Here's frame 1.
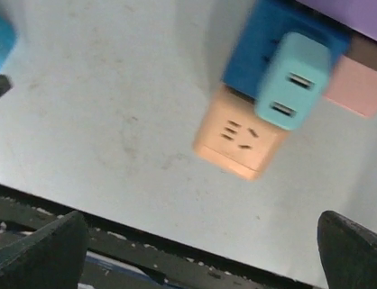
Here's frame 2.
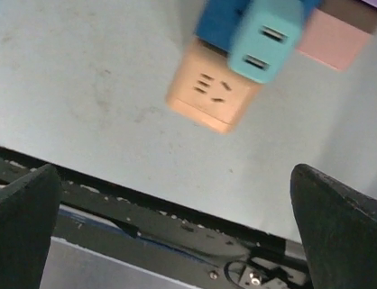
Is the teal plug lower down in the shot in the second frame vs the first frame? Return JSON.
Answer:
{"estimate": "no"}
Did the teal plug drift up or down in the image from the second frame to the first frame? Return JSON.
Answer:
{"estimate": "down"}
